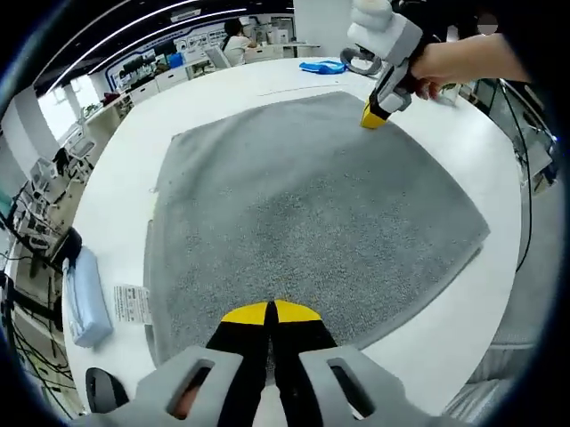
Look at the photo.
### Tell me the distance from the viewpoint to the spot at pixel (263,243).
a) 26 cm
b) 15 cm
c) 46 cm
b

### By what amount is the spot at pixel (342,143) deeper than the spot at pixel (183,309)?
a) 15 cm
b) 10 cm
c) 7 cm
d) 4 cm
b

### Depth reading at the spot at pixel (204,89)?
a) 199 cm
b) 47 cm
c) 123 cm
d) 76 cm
b

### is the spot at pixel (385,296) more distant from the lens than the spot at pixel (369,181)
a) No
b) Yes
a

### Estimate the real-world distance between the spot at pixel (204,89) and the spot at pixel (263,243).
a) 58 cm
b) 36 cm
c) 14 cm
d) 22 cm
a

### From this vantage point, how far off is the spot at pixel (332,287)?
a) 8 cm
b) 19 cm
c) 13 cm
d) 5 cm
c

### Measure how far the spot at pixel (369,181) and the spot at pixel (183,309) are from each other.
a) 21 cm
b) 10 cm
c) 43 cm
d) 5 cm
a

